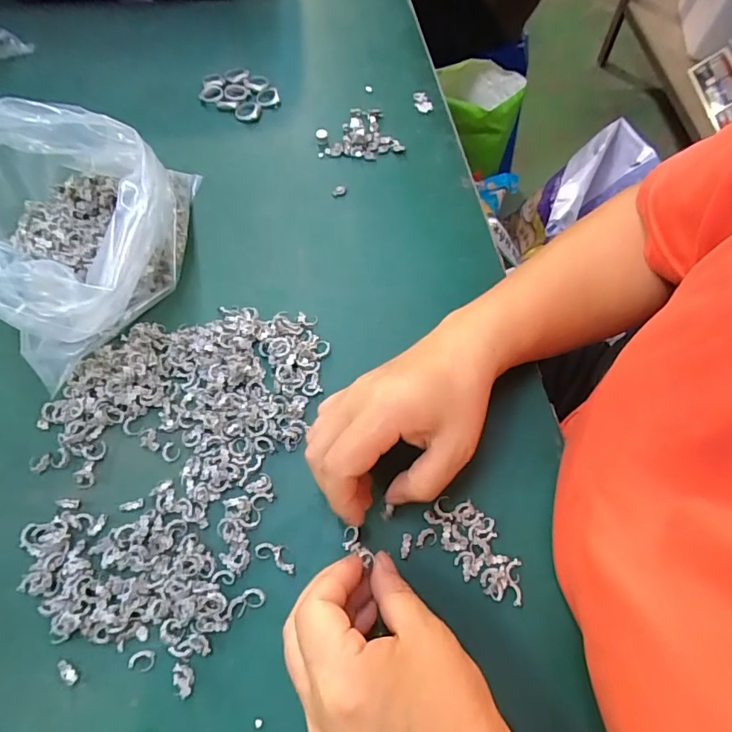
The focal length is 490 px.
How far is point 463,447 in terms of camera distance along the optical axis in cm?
26.4

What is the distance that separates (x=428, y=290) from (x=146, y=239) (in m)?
0.197

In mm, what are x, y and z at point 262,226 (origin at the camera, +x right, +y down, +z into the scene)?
(-83, -116, 415)

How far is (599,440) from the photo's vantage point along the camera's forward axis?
25.5 cm

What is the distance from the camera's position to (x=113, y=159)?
1.141 ft

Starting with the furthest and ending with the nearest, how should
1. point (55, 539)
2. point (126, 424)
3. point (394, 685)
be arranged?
point (126, 424) > point (55, 539) > point (394, 685)

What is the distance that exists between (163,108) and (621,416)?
1.559 feet

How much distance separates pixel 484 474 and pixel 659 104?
1.414m

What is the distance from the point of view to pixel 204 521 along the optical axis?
30.3cm

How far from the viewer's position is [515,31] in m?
0.880

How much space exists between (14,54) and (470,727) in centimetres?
67.3

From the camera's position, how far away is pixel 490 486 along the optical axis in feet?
1.002

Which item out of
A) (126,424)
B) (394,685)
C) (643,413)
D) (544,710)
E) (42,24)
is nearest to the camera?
(394,685)

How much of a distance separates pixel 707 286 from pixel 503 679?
0.227m

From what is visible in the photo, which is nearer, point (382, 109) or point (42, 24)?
point (382, 109)

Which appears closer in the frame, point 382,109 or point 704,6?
point 382,109

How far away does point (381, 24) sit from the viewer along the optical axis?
0.497 meters

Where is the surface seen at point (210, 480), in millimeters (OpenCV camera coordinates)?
(-95, 72, 313)

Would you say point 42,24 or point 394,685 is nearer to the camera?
point 394,685

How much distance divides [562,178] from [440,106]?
37.1 cm

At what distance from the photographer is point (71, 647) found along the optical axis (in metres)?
0.277

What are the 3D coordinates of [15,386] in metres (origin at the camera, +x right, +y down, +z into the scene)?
(-0.230, 0.014, 0.342)

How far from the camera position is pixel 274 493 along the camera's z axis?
0.310 m
